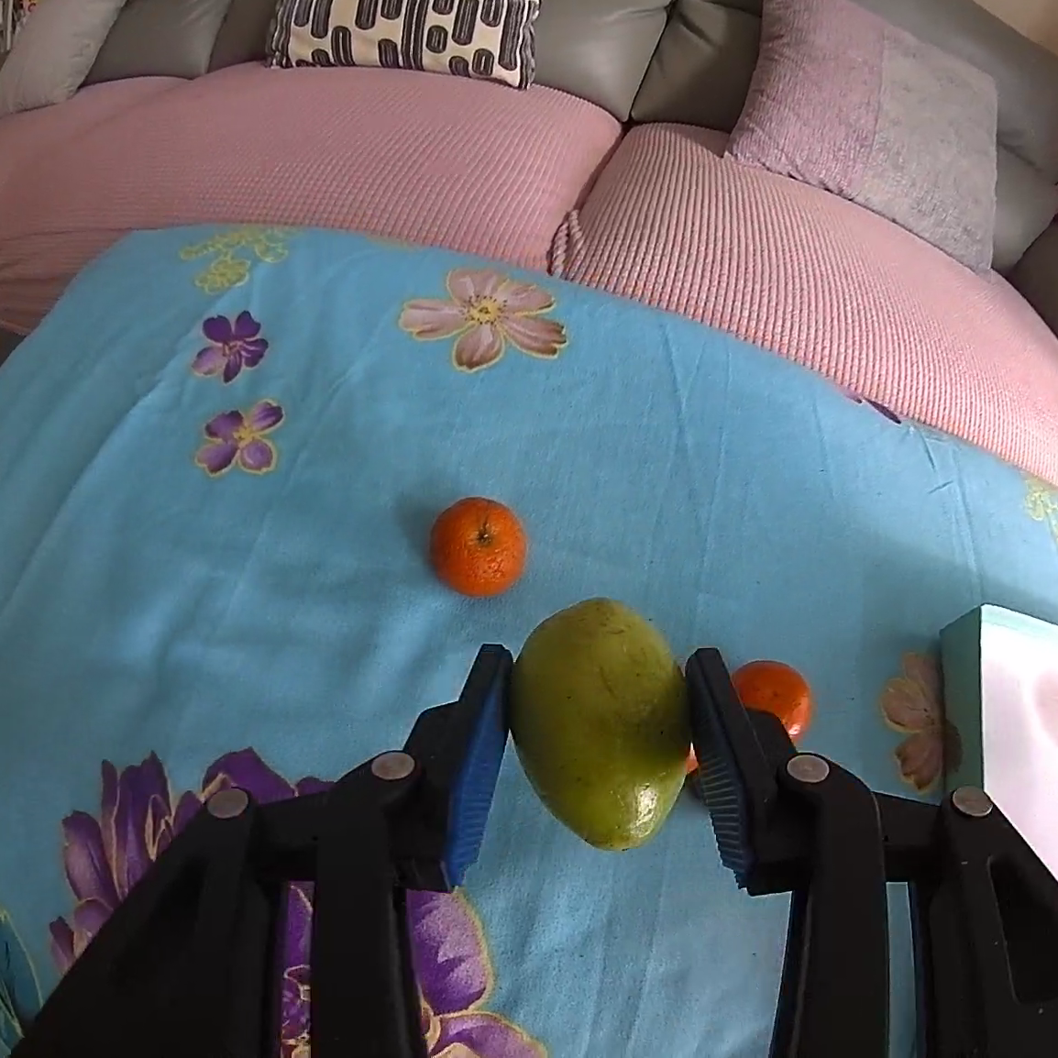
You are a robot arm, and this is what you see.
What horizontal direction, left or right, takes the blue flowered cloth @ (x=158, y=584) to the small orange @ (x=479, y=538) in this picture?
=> right
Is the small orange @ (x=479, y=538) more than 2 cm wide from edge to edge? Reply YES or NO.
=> YES
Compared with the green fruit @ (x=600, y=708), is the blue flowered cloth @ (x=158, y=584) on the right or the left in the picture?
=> left
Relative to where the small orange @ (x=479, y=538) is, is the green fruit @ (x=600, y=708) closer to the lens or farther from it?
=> closer
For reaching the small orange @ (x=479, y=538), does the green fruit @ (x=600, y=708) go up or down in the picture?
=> up
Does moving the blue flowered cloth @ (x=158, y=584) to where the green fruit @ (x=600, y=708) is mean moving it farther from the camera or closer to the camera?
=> closer
